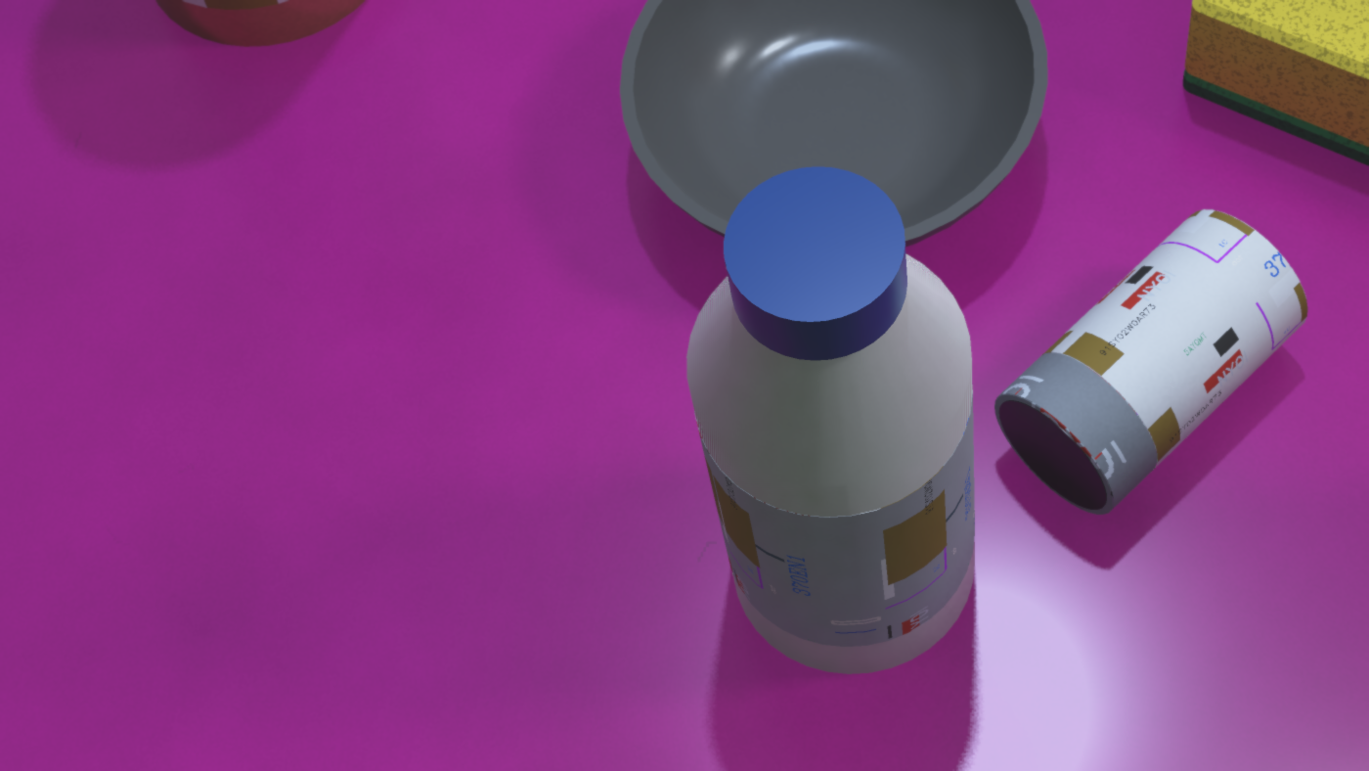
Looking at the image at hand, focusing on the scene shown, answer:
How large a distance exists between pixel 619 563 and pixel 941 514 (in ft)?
0.302

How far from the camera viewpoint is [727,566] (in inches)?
20.04

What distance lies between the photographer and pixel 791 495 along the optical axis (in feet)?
1.387

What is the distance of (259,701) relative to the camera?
19.94 inches

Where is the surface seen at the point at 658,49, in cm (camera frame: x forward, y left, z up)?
(55.1, 0.6, 7.7)

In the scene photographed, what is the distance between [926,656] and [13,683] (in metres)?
0.196

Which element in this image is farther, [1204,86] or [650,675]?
[1204,86]

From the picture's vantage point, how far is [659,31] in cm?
55.0

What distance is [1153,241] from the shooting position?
1.755 ft

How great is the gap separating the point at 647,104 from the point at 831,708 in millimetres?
146

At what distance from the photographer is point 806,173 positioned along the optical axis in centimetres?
40.1

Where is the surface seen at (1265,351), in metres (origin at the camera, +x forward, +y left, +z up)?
(0.498, -0.121, 0.007)

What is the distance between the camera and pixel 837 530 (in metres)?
0.433

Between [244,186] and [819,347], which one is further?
[244,186]

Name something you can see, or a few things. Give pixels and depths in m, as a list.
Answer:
- bowl (834,99): 0.558 m

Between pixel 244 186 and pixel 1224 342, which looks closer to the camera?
pixel 1224 342

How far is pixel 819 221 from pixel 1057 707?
139mm

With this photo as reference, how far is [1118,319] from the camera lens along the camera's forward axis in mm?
491
